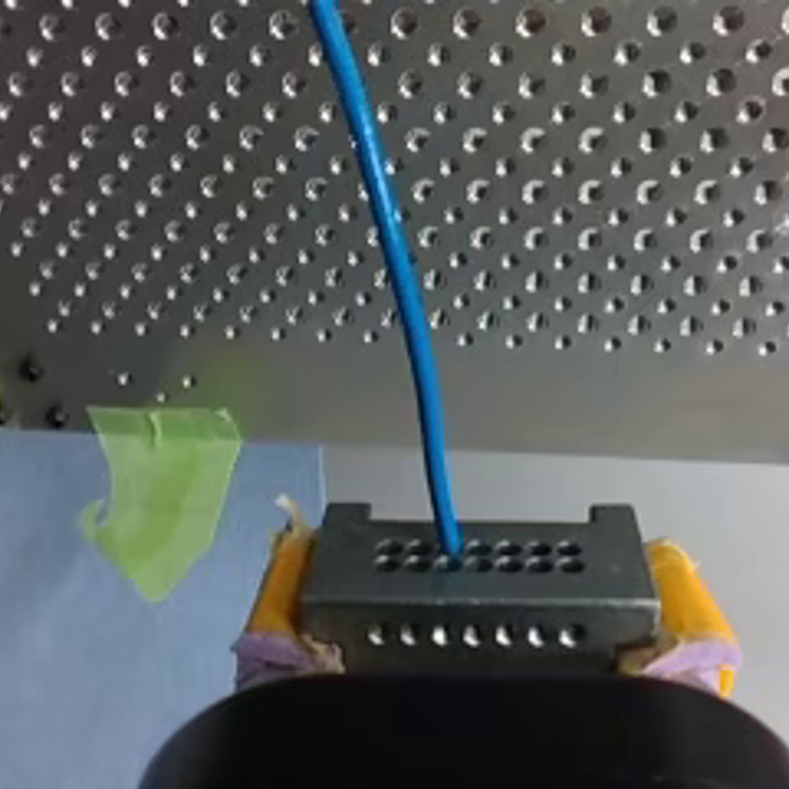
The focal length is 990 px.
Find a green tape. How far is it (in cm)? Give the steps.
Position in the image: (169, 448)
Endpoints: (150, 600), (167, 410)
Size in the image = sqrt((167 - 150)^2 + (600 - 410)^2) = 191 px
Actual size ≈ 8.9 cm
Depth = focal length * actual size / size in the image = 990 * 8.9 / 191 = 46.1 cm
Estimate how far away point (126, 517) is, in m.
0.485
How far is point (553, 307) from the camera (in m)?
0.389
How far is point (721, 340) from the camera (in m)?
0.391
